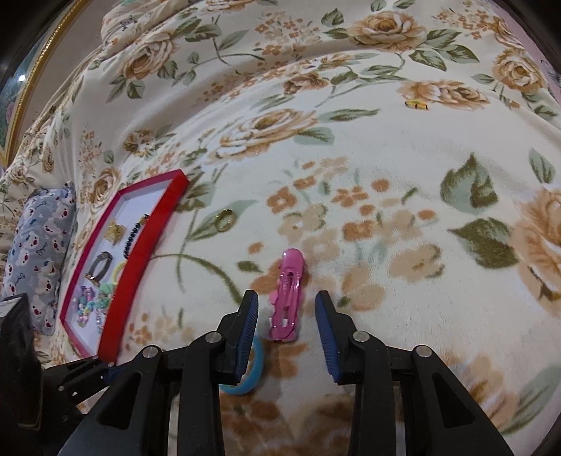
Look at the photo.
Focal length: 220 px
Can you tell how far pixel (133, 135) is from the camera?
About 41.7 centimeters
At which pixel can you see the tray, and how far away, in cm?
(140, 259), 21.1 centimeters
